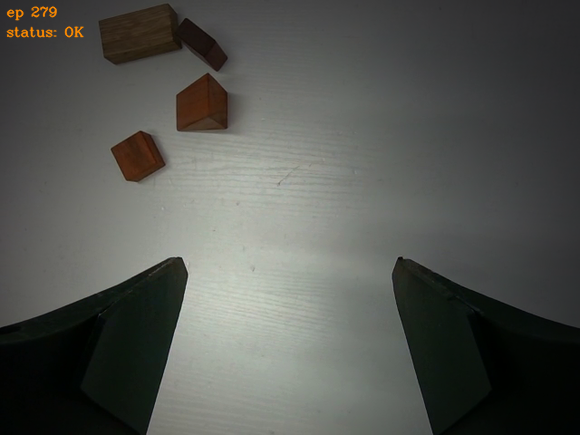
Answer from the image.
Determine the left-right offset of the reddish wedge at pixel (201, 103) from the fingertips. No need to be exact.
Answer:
left by 6 centimetres
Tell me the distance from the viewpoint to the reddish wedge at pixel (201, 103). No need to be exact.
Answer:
about 25 centimetres
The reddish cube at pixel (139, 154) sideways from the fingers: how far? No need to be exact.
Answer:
left by 11 centimetres
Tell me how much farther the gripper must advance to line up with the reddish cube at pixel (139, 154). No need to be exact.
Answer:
about 13 centimetres
